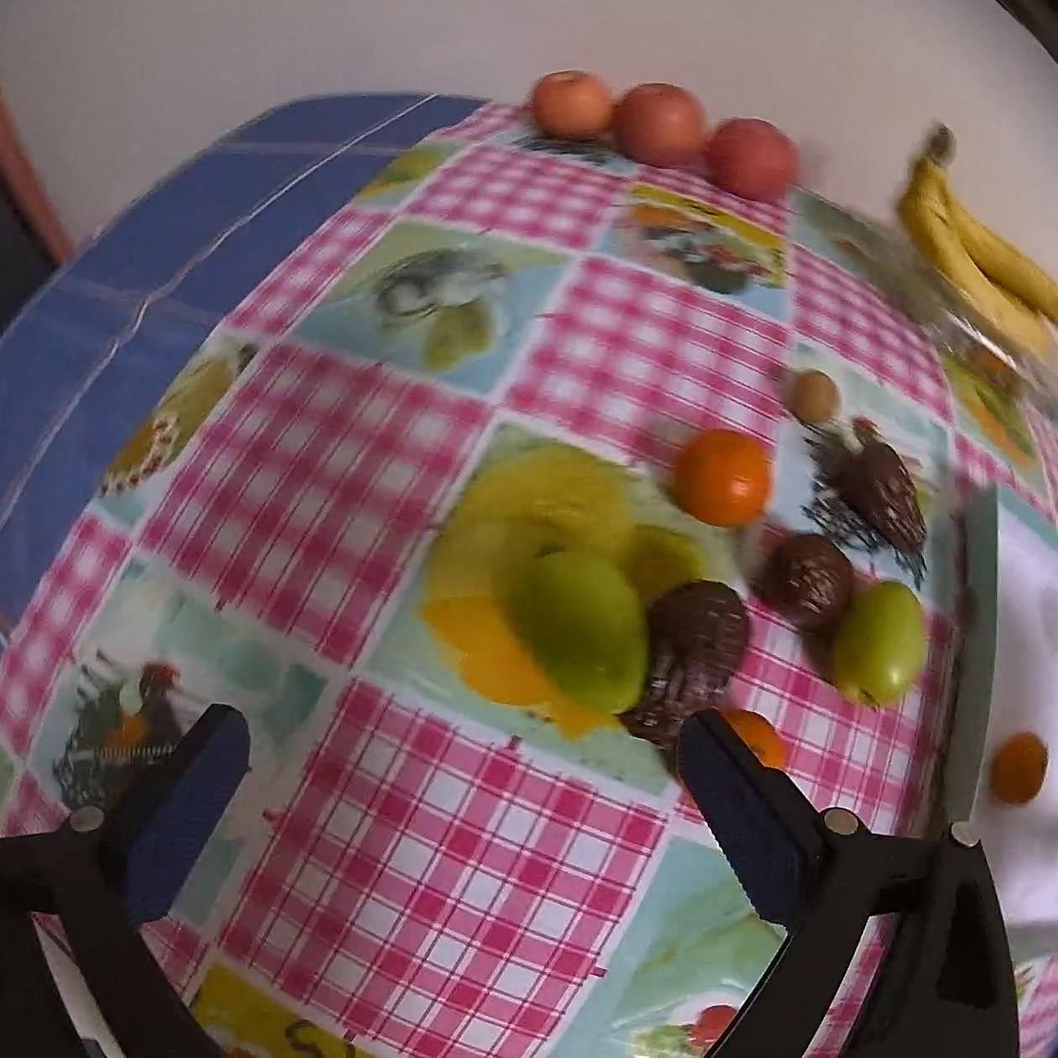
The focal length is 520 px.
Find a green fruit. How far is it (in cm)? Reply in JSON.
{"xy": [573, 609], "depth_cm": 14.5}
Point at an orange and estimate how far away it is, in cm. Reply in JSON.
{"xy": [723, 472], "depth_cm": 16.3}
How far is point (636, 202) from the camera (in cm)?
26.5
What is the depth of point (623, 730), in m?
0.161
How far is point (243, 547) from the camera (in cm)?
19.5
